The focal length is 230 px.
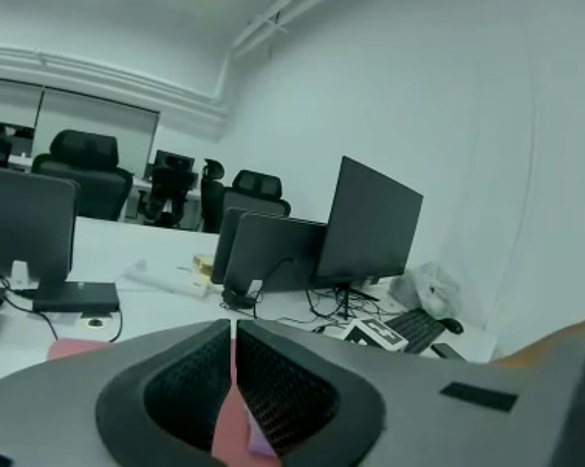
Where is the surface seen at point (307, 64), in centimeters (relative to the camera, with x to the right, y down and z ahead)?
(21.8, -163.0, 197.7)

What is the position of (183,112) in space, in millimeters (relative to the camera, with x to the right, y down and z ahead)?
(-1530, -1781, 2860)

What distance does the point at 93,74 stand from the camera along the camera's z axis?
1739 millimetres

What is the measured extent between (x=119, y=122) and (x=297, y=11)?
106.17 inches

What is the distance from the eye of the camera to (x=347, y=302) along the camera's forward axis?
2.740ft

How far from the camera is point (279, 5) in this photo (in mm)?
1641

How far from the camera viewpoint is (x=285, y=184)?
6.942 ft

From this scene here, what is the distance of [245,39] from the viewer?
91.04 inches

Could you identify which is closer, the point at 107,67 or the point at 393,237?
the point at 393,237

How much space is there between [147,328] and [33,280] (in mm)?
298

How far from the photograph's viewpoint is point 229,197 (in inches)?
63.50

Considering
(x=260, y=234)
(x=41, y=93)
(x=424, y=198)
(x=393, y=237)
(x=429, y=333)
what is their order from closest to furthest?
(x=260, y=234) < (x=429, y=333) < (x=393, y=237) < (x=424, y=198) < (x=41, y=93)

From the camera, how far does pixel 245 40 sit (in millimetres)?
2378

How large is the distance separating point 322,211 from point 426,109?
0.97 meters

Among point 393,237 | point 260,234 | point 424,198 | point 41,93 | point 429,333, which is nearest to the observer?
point 260,234

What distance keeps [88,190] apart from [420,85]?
1.93m

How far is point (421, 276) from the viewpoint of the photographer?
102.0 cm

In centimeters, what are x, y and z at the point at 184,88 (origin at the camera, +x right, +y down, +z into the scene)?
(-122.6, -175.1, 227.8)

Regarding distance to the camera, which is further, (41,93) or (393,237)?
(41,93)

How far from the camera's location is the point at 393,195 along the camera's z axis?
2.759ft

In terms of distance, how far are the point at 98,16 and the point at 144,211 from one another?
2.58 meters

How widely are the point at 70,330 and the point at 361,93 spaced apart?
1961 millimetres

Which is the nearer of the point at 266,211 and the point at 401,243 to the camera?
the point at 401,243
